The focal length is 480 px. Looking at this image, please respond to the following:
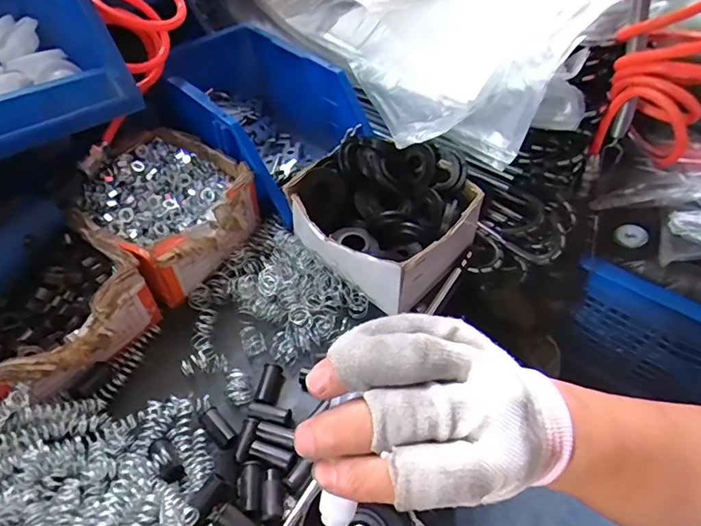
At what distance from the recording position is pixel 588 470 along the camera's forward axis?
10.25 inches

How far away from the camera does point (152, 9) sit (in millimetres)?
474

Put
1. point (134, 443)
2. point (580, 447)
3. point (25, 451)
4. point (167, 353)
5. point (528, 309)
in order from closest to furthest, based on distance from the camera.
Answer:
point (580, 447) < point (25, 451) < point (134, 443) < point (167, 353) < point (528, 309)

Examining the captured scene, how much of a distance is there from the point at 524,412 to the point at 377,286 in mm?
228

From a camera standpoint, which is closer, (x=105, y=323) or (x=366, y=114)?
(x=105, y=323)

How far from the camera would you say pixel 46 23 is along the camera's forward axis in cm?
44.1

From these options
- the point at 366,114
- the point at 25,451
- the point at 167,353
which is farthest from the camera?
the point at 366,114

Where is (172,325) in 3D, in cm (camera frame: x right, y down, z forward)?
(-16.1, 5.6, 43.8)

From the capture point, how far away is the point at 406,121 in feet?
1.667

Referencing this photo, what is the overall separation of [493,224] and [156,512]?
0.397 m

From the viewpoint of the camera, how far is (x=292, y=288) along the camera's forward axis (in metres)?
0.440

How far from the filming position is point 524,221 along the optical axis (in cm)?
51.2

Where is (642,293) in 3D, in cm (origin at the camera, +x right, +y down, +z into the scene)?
(34.7, 3.6, 57.7)

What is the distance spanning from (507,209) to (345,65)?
0.253 m

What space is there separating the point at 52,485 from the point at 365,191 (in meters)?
0.333

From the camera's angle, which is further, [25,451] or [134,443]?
[134,443]

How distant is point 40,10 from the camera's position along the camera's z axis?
1.439ft

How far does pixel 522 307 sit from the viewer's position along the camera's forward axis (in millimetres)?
648

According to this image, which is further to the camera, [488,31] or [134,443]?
[488,31]

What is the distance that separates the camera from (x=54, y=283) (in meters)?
0.415

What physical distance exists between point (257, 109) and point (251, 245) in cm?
22.1

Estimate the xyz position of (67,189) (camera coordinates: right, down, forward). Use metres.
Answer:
(-0.257, -0.067, 0.440)

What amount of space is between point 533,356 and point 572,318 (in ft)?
0.263
